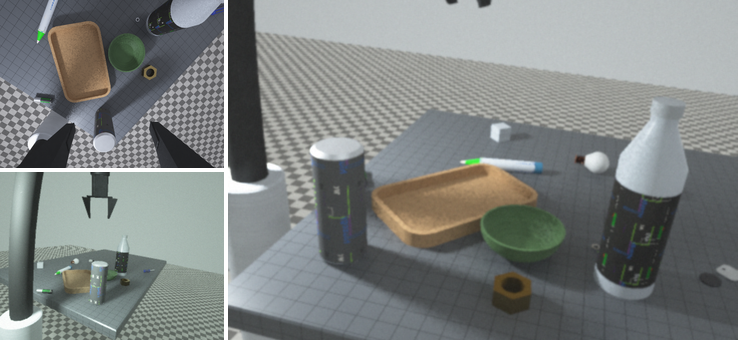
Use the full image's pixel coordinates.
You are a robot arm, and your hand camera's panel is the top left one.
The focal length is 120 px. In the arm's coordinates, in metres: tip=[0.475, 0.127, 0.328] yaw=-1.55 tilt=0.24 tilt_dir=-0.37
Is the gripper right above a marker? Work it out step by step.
Marker: at (46, 18)
Where the gripper would land: (102, 74)
Gap right in the picture ≈ -0.136 m
Gap up in the picture ≈ 0.148 m
Picture right, in the arm's axes = (cos(yaw), sin(yaw)) = (cos(-1.55), sin(-1.55)) = (0.021, -1.000)
Picture up, in the arm's axes = (-sin(yaw), cos(yaw)) = (1.000, 0.021)
Move = gap right * picture right + gap up * picture up = -0.136 * (0.021, -1.000) + 0.148 * (1.000, 0.021) = (0.145, 0.139) m
Target = tip + move = (0.475, 0.127) + (0.145, 0.139) = (0.620, 0.266) m
Distance to move = sqrt(0.145^2 + 0.139^2) = 0.201 m
Lined up (within 0.02 m)? 0.201 >= 0.02, so no
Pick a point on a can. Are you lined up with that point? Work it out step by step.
Can: at (104, 131)
Where the gripper would land: (102, 74)
Gap right in the picture ≈ -0.006 m
Gap up in the picture ≈ -0.110 m
Picture right, in the arm's axes = (cos(yaw), sin(yaw)) = (cos(-1.55), sin(-1.55)) = (0.021, -1.000)
Picture up, in the arm's axes = (-sin(yaw), cos(yaw)) = (1.000, 0.021)
Move = gap right * picture right + gap up * picture up = -0.006 * (0.021, -1.000) + (-0.110) * (1.000, 0.021) = (-0.110, 0.004) m
Target = tip + move = (0.475, 0.127) + (-0.110, 0.004) = (0.365, 0.131) m
Distance to move = sqrt((-0.110)^2 + 0.004^2) = 0.110 m
Lined up (within 0.02 m)? 0.110 >= 0.02, so no
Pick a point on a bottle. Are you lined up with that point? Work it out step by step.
Bottle: at (179, 15)
Where the gripper would land: (102, 74)
Gap right in the picture ≈ 0.133 m
Gap up in the picture ≈ 0.122 m
Picture right, in the arm's axes = (cos(yaw), sin(yaw)) = (cos(-1.55), sin(-1.55)) = (0.021, -1.000)
Picture up, in the arm's axes = (-sin(yaw), cos(yaw)) = (1.000, 0.021)
Move = gap right * picture right + gap up * picture up = 0.133 * (0.021, -1.000) + 0.122 * (1.000, 0.021) = (0.125, -0.130) m
Target = tip + move = (0.475, 0.127) + (0.125, -0.130) = (0.600, -0.003) m
Distance to move = sqrt(0.125^2 + (-0.130)^2) = 0.180 m
Lined up (within 0.02 m)? 0.180 >= 0.02, so no
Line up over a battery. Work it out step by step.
Battery: at (43, 100)
Where the gripper would land: (102, 74)
Gap right in the picture ≈ -0.177 m
Gap up in the picture ≈ -0.068 m
Picture right, in the arm's axes = (cos(yaw), sin(yaw)) = (cos(-1.55), sin(-1.55)) = (0.021, -1.000)
Picture up, in the arm's axes = (-sin(yaw), cos(yaw)) = (1.000, 0.021)
Move = gap right * picture right + gap up * picture up = -0.177 * (0.021, -1.000) + (-0.068) * (1.000, 0.021) = (-0.072, 0.176) m
Target = tip + move = (0.475, 0.127) + (-0.072, 0.176) = (0.403, 0.303) m
Distance to move = sqrt((-0.072)^2 + 0.176^2) = 0.190 m
Already lined up (within 0.02 m)? 0.190 >= 0.02, so no
